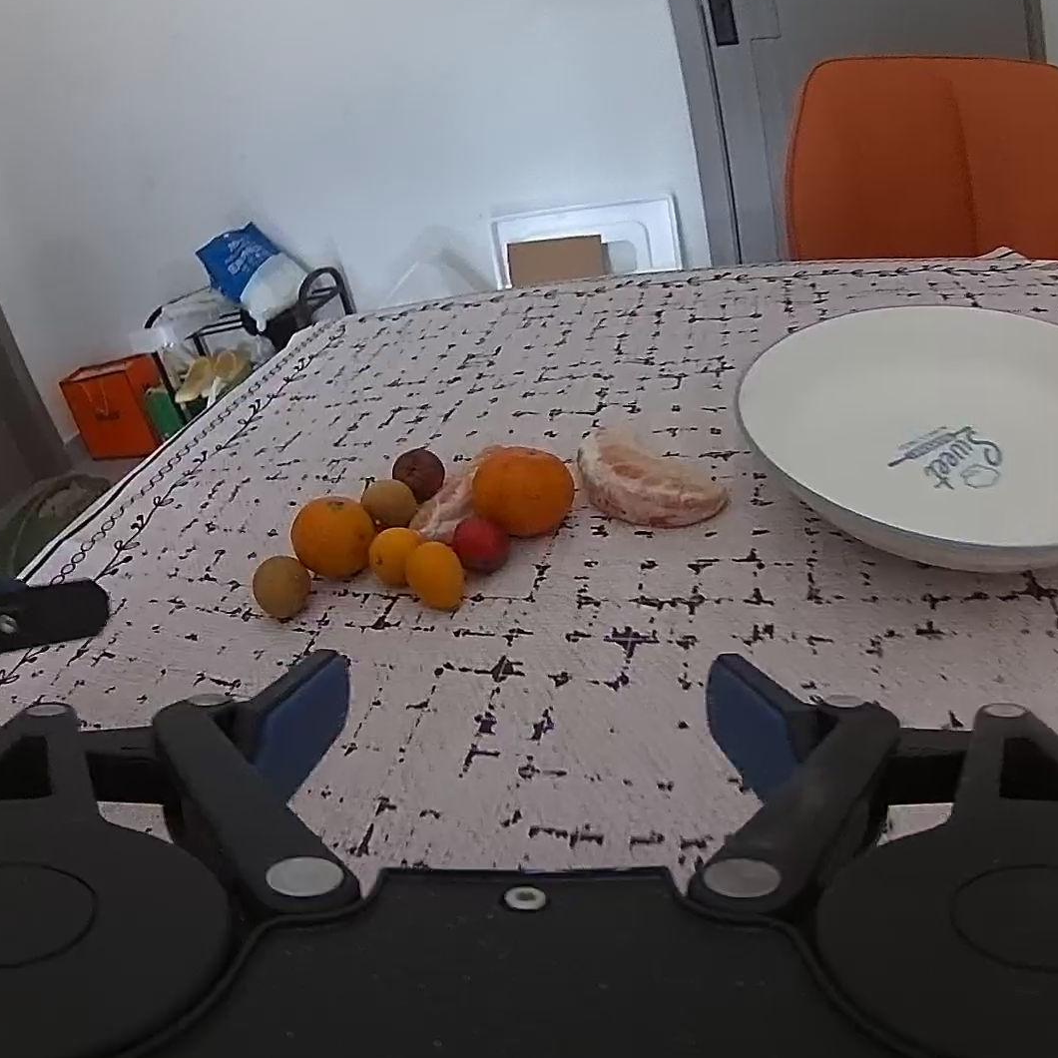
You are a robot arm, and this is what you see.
Which way should a virtual pan shift the view, right or left, so that the blue printed logo drifts toward the edge?
(A) left (B) right
=> (A) left
For a person standing opposite the camera and facing it, which side of the blue printed logo is the small orange fruit seen at (334, 530) on from their point of view, right or left?
(A) left (B) right
=> (B) right
